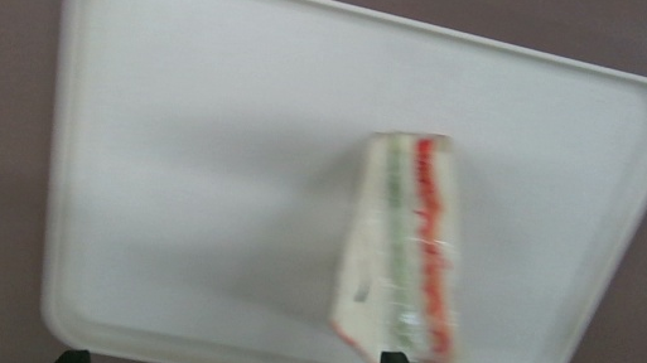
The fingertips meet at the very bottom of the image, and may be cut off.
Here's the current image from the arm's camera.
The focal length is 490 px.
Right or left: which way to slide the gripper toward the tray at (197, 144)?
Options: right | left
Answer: left
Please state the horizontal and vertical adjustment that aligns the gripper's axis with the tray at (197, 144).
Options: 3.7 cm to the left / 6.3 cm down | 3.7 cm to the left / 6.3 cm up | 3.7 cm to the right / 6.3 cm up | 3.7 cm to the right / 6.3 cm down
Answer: 3.7 cm to the left / 6.3 cm up
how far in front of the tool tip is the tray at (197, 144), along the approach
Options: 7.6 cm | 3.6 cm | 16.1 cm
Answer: 16.1 cm
